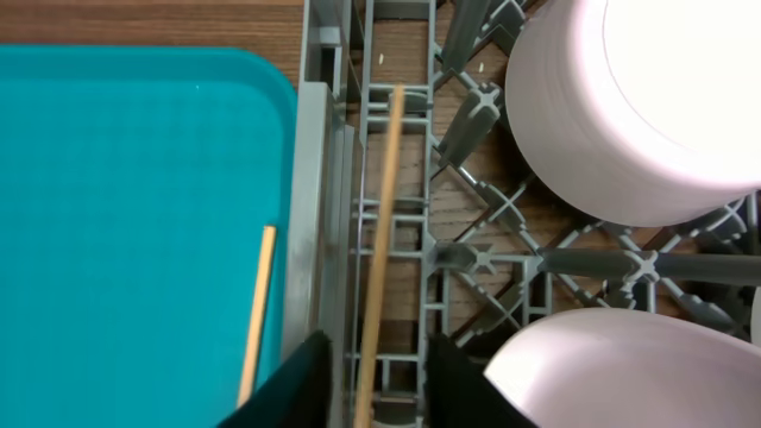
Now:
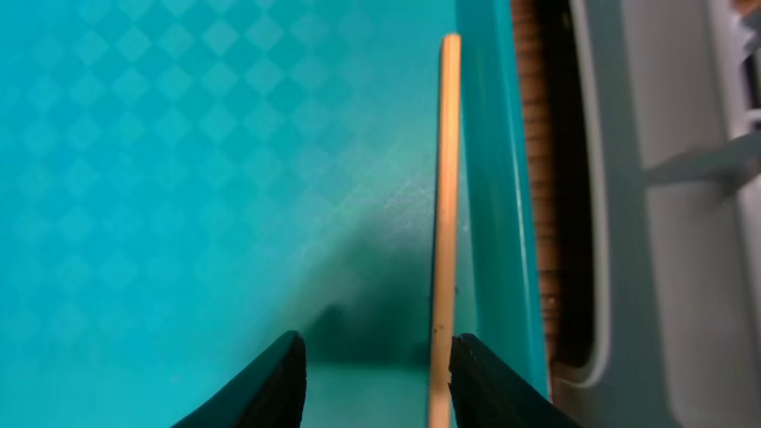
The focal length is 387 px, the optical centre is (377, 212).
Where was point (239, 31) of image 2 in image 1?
[140, 200]
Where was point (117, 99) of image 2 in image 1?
[55, 240]
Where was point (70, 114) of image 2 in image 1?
[23, 247]
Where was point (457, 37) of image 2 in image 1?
[272, 227]
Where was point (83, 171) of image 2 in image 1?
[29, 289]
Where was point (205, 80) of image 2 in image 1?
[114, 233]
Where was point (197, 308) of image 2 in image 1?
[98, 388]
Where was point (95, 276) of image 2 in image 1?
[32, 361]
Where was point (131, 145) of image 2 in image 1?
[62, 274]
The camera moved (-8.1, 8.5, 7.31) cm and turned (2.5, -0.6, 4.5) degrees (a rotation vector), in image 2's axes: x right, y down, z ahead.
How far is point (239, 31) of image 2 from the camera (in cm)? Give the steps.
Same point in image 1: (140, 200)
Lens distortion: small
Corrected for the turn = (140, 200) rotated by (-2.5, 0.6, -4.5) degrees = (146, 235)
Parallax in y = 235 - 31 = 204 px
Pixels from centre = 235 - 212 = 23 px
Depth = (focal length * move down - pixels from centre * move ahead) / parallax = (387 * 8.5 - 23 * 7.31) / 204 = (3289.5 - 168.13) / 204 = 3121.37 / 204 = 15.3 cm
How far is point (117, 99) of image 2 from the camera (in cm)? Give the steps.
Same point in image 1: (55, 240)
Lens distortion: small
Corrected for the turn = (55, 240) rotated by (-2.5, 0.6, -4.5) degrees = (64, 282)
Parallax in y = 282 - 99 = 183 px
Pixels from centre = 282 - 212 = 70 px
Depth = (focal length * move down - pixels from centre * move ahead) / parallax = (387 * 8.5 - 70 * 7.31) / 183 = (3289.5 - 511.7) / 183 = 2777.8 / 183 = 15.2 cm
